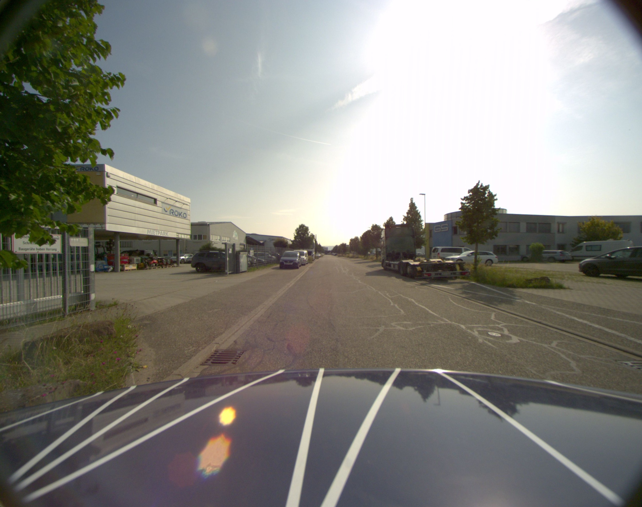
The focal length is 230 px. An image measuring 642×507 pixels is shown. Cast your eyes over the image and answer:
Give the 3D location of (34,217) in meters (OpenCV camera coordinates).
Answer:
(-2.25, -0.30, 1.76)

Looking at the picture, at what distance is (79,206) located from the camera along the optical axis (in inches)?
71.0

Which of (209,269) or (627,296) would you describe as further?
(209,269)

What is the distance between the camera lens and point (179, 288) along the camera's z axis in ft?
34.1

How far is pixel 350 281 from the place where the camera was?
12.9m

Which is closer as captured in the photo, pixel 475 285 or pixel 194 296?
pixel 194 296

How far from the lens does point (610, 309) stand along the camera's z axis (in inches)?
246

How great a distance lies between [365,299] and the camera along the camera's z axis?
8003 millimetres

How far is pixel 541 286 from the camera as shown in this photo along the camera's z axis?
29.3 ft

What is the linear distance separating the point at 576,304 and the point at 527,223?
35857 mm

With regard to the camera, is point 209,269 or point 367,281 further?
point 209,269

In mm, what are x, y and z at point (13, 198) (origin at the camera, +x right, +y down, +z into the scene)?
(-2239, -415, 1637)

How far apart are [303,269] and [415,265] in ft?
34.2

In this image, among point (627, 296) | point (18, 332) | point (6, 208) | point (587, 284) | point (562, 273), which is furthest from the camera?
point (562, 273)

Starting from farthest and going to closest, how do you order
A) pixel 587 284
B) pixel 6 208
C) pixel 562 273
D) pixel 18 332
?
pixel 562 273 → pixel 587 284 → pixel 18 332 → pixel 6 208

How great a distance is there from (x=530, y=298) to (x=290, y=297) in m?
8.39

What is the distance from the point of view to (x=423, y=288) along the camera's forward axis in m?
10.8

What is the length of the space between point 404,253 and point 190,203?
23.9 metres

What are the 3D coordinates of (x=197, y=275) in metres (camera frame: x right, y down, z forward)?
(-8.71, 1.39, 15.77)

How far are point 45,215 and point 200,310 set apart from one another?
528 cm

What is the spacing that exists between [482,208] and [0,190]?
1451cm

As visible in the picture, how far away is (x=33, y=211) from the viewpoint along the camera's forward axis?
171 centimetres

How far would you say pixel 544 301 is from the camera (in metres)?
7.38
